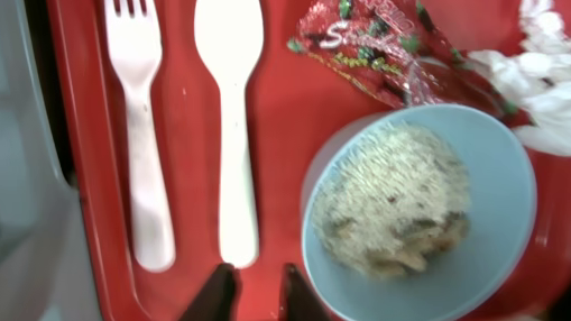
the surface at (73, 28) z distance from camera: 0.156 meters.
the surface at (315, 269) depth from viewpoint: 0.191 meters.
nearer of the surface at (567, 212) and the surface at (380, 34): The surface at (380, 34).
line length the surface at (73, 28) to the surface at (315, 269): 0.165 meters.
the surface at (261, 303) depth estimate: 0.228 meters.
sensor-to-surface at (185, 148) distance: 0.191 meters.
